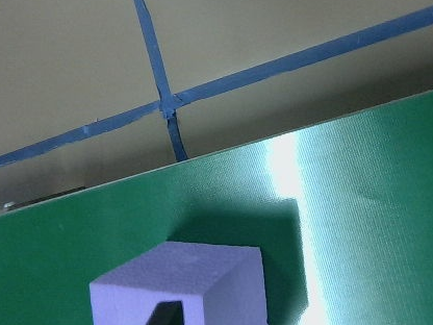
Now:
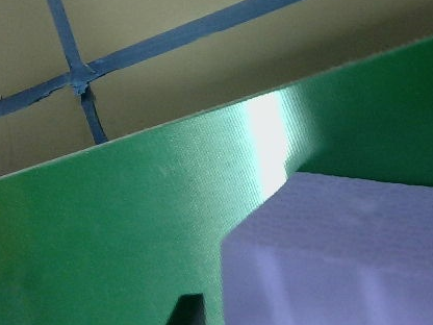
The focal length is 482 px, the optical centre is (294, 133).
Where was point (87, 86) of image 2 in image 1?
[174, 112]
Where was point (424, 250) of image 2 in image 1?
moved
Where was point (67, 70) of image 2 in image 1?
[157, 98]
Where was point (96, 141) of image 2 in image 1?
[177, 157]
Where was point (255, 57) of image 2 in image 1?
[318, 93]
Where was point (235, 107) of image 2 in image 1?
[315, 130]
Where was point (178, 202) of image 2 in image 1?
[264, 203]
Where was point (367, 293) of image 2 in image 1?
moved
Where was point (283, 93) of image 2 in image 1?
[353, 120]
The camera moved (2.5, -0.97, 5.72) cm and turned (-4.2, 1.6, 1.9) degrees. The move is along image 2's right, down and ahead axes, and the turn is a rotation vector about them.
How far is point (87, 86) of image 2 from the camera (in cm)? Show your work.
Same point in image 1: (174, 112)
Lens distortion: small
Without the rotation = (174, 112) rotated by (4.2, -1.6, -1.9) degrees = (158, 80)
Parallax in x = 158 - 87 = 71 px
Pixels from centre = 158 - 294 = -136 px
Depth = (focal length · move right - pixels from centre · move ahead) / parallax = (482 · 2.5 - (-136) · 5.72) / 71 = (1205 - (-777.92)) / 71 = 1982.92 / 71 = 27.9 cm
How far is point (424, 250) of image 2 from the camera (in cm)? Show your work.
Same point in image 1: it moved, so can't triangulate
Depth ≈ 12.7 cm
